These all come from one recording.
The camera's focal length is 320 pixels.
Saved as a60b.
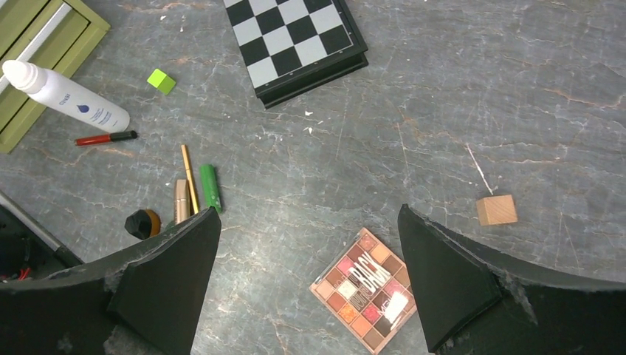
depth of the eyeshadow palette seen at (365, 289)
About 37.5 cm
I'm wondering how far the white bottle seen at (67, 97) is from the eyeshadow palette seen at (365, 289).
About 43.8 cm
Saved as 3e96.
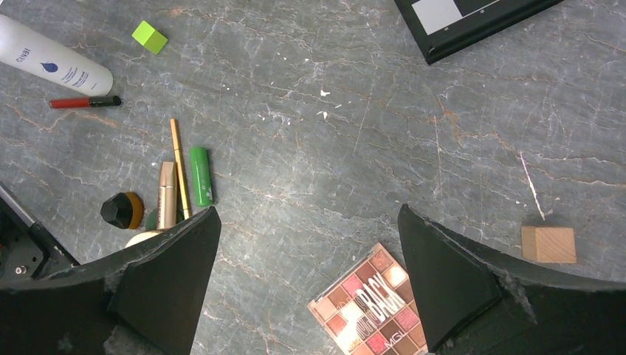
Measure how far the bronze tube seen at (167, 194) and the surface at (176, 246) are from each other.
About 29.2 cm
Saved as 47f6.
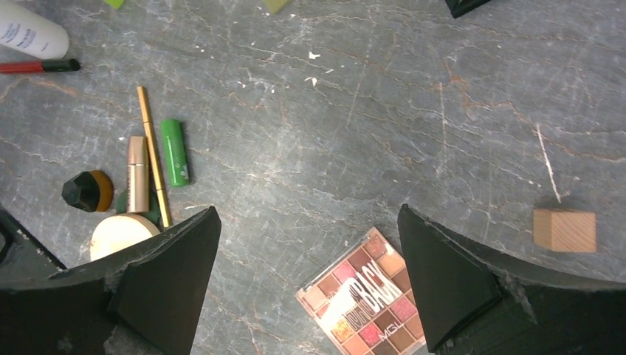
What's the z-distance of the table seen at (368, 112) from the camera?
About 30.0 cm
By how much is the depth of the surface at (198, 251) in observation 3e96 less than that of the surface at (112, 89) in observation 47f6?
23.1 cm
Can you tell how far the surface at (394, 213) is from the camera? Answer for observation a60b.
About 39.6 cm
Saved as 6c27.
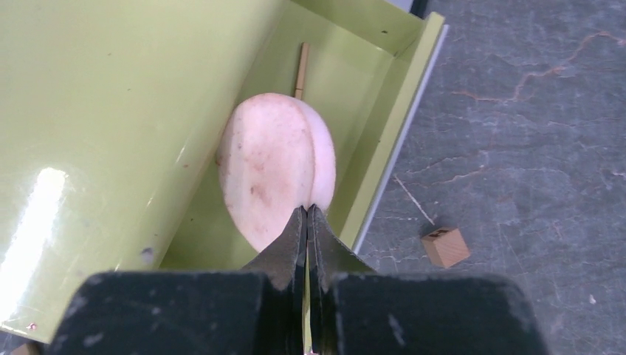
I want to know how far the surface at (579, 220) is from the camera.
About 36.0 cm
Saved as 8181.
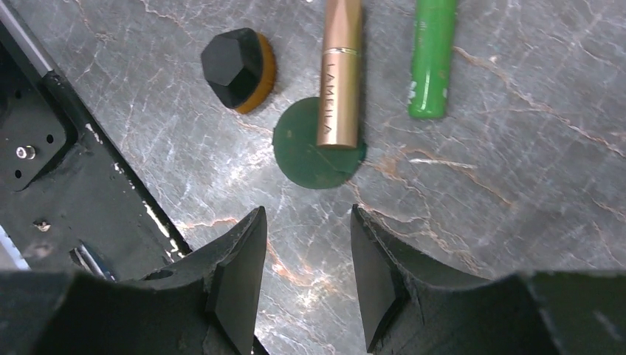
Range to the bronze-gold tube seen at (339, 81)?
About 16.1 cm
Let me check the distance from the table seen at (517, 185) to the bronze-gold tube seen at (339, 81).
About 10.8 cm
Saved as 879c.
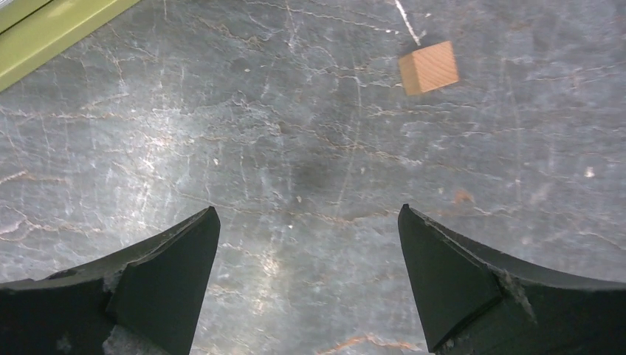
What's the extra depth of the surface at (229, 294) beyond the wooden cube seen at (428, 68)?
About 4.2 cm
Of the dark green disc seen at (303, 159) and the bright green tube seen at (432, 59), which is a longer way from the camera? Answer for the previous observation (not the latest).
The dark green disc
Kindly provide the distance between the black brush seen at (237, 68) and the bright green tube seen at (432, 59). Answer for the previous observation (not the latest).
About 9.5 cm
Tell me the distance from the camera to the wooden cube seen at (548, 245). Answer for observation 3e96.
About 27.5 cm
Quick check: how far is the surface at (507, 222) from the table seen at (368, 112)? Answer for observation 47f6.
About 15.7 cm
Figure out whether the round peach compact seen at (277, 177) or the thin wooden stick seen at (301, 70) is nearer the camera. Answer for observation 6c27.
The round peach compact
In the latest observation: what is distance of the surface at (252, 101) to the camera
About 24.8 cm
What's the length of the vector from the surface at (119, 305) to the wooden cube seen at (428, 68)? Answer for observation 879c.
About 23.0 cm
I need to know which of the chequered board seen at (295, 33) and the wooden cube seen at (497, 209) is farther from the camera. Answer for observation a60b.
The chequered board
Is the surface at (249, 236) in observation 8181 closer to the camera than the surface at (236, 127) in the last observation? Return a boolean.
True
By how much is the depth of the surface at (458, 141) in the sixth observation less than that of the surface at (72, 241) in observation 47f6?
9.0 cm
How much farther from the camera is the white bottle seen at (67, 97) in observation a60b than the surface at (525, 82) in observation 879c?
12.9 cm
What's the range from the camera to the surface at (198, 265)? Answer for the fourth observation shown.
About 23.6 cm
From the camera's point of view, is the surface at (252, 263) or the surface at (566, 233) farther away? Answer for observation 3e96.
The surface at (252, 263)
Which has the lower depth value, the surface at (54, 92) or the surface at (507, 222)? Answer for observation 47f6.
The surface at (507, 222)
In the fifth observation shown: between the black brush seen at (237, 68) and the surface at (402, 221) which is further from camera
The surface at (402, 221)
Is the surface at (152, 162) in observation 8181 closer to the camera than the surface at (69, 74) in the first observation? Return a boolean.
True
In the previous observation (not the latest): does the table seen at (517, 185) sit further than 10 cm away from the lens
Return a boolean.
True
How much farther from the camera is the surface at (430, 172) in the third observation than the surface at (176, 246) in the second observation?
18.8 cm
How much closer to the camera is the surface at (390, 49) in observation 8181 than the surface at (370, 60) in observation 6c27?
9.9 cm
